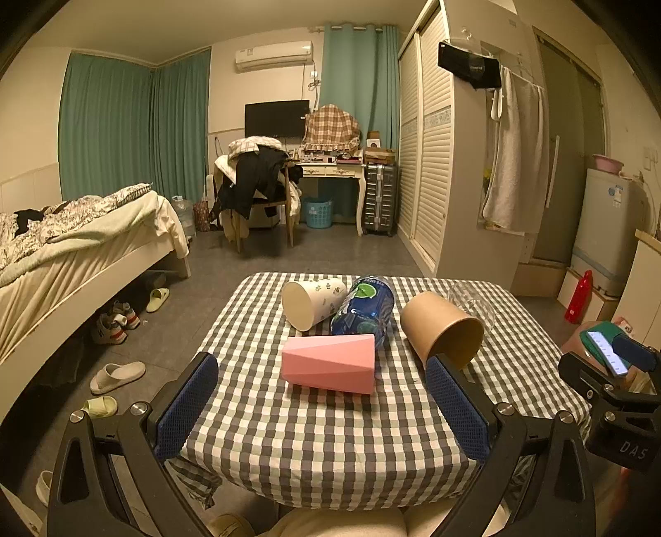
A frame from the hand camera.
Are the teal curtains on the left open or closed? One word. Closed
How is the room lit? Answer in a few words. Dim, warm indoor lighting
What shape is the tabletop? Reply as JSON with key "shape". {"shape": "rectangular"}
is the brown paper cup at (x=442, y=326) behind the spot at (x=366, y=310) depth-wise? No.
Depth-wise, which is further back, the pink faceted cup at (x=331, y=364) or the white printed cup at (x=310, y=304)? The white printed cup.
